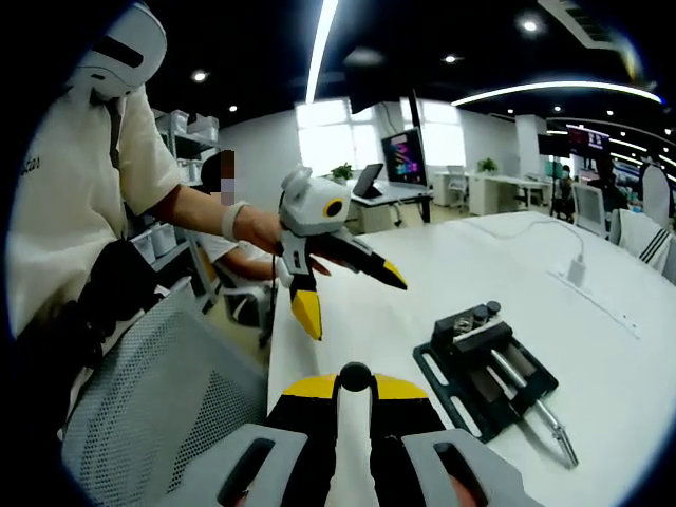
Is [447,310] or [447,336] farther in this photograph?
[447,310]

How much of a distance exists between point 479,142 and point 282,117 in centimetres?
424.2

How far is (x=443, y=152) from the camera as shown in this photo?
403.1cm

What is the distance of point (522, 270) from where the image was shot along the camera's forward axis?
0.388 meters

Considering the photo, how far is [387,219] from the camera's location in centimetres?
309.0

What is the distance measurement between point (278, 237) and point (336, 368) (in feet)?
0.587

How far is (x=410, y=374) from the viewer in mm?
233

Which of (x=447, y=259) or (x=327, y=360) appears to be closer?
(x=327, y=360)

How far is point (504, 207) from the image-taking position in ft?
10.431

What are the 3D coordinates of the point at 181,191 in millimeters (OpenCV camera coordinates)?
(-281, -129, 279)

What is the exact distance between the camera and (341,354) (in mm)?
278

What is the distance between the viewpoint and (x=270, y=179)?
152.89 inches

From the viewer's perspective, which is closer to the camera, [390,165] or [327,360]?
[327,360]

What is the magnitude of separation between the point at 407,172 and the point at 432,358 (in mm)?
800

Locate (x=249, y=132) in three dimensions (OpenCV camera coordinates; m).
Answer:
(-1.958, -2.667, 3.473)

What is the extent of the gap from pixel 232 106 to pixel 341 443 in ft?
15.328

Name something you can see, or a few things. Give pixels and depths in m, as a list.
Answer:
- vise [488, 354]: 0.196 m

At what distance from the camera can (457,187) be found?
12.039ft
